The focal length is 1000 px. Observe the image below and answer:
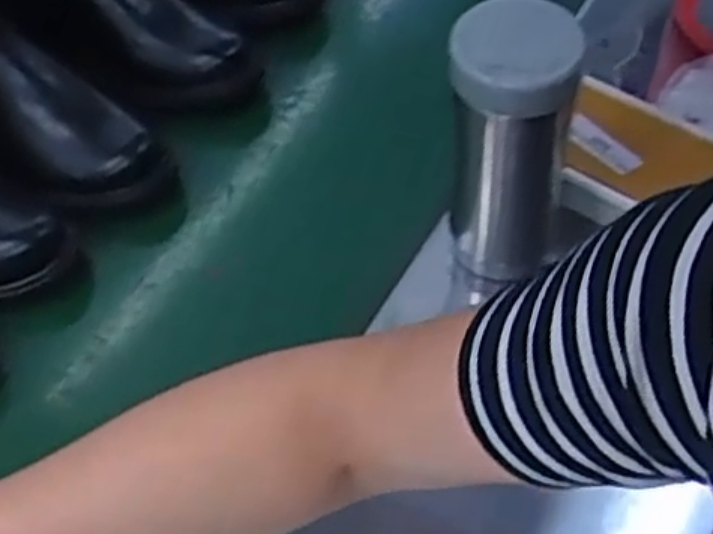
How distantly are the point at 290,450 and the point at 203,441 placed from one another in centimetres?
3.7

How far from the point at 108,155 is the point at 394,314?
229 mm

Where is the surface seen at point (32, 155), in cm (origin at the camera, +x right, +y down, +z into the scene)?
(-22.1, -7.7, 69.9)

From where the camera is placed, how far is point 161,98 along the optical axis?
739mm

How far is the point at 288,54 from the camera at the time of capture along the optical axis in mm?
799

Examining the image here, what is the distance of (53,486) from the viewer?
42.8 centimetres

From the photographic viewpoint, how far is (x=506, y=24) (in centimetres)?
51.7

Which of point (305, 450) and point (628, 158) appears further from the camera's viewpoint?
point (628, 158)

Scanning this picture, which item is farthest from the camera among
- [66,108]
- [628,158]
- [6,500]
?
[66,108]

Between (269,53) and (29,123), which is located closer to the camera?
(29,123)

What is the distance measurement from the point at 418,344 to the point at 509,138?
0.494 feet

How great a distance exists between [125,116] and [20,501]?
1.158 ft

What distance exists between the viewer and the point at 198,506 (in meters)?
0.438

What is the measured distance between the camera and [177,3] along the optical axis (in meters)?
0.759

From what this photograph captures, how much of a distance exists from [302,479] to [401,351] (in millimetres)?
71

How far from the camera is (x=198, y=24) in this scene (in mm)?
760

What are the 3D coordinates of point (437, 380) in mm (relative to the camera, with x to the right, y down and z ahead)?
(35, 49, 433)

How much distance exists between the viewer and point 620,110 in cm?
64.7

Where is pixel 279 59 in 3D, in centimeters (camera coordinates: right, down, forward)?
(-6.0, -16.5, 79.4)

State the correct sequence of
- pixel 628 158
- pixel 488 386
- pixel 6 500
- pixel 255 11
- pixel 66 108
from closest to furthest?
pixel 488 386 < pixel 6 500 < pixel 628 158 < pixel 66 108 < pixel 255 11

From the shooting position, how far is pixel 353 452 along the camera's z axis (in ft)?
1.442

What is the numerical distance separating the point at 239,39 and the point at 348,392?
0.398 m

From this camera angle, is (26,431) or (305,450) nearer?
(305,450)
